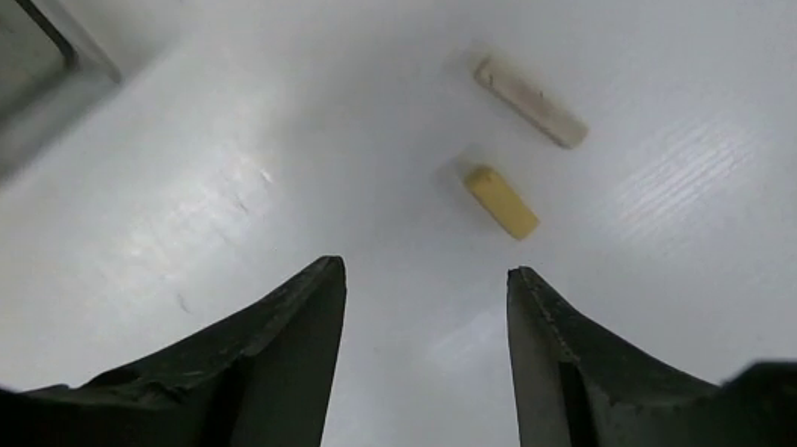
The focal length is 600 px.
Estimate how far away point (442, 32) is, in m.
0.260
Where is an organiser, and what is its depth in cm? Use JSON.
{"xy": [24, 67], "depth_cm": 23.3}
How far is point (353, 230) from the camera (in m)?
0.265
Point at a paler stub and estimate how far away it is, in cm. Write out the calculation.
Location: (528, 98)
Edge pixels: (472, 55), (582, 141)
Apparent size = sqrt((582 - 472)^2 + (141 - 55)^2) = 140 px
Actual size ≈ 6.2 cm
Distance from the camera = focal length * actual size / apparent size = 600 * 6.2 / 140 = 26.6 cm
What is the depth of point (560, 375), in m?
0.079
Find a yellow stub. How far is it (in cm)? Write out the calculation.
Location: (501, 203)
Edge pixels: (472, 170), (531, 233)
Apparent size = sqrt((531 - 472)^2 + (233 - 170)^2) = 86 px
Actual size ≈ 3.8 cm
Distance from the camera = focal length * actual size / apparent size = 600 * 3.8 / 86 = 26.5 cm
